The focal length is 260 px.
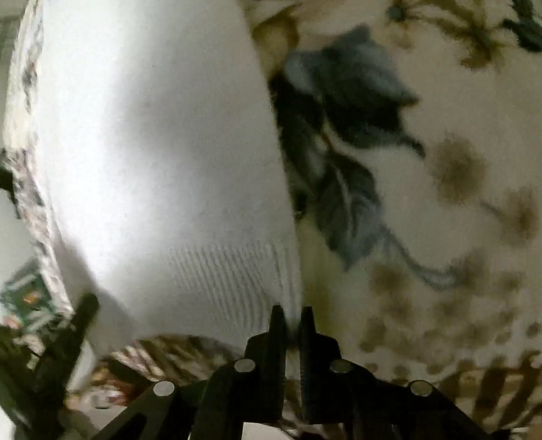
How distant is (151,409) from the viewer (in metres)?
0.047

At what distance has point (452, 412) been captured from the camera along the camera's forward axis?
3.8cm

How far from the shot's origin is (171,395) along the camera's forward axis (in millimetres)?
53

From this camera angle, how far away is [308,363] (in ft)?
0.219

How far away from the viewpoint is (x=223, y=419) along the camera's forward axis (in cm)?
4.3

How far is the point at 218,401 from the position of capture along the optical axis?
4.9 cm

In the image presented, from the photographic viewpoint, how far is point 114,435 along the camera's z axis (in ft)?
0.123

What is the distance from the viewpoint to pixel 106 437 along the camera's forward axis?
0.121 ft

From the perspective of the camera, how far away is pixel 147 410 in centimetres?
4.6
